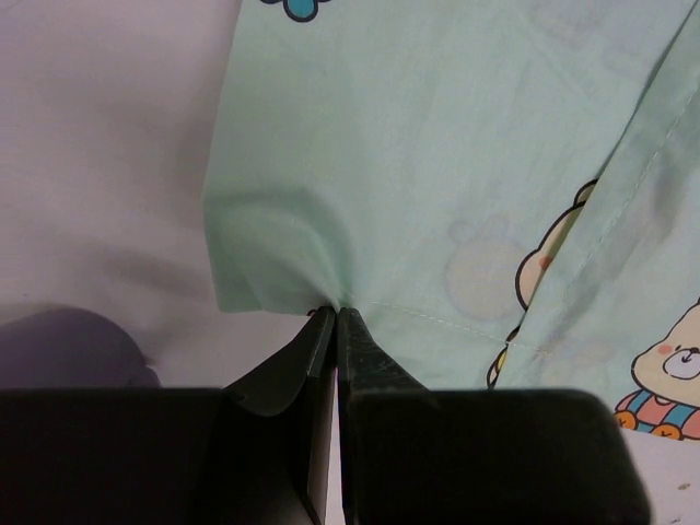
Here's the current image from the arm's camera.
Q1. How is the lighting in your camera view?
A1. The lighting is rather dim, with soft shadows and the gripper showing up very dark.

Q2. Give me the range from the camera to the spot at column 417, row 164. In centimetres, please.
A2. 15.1 centimetres.

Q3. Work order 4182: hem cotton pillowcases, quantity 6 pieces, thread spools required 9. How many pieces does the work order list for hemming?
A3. The work order lists 6 pieces for hemming.

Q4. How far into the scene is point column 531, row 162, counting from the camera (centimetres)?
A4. 15.0 centimetres.

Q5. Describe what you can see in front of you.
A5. A pale mint-green piece of cloth with cartoon animal prints and stitched edges lies on a light, pinkish-white surface. The tips of my black gripper meet at the cloth's lower edge, where the material is bunched up. A rounded purplish-grey object shows at the lower left.

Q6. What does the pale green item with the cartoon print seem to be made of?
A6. Thin woven fabric.

